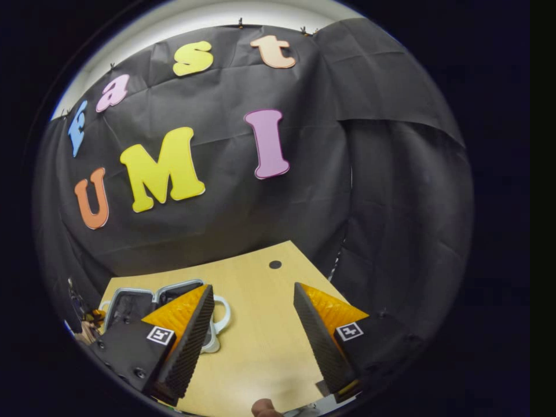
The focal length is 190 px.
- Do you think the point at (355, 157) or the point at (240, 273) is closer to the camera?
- The point at (240, 273)
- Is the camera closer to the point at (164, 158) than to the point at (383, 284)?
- Yes
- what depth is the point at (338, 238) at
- 1090 mm
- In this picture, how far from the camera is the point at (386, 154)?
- 777 mm
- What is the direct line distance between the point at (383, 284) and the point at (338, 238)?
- 429 mm
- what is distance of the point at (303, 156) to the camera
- 838 mm
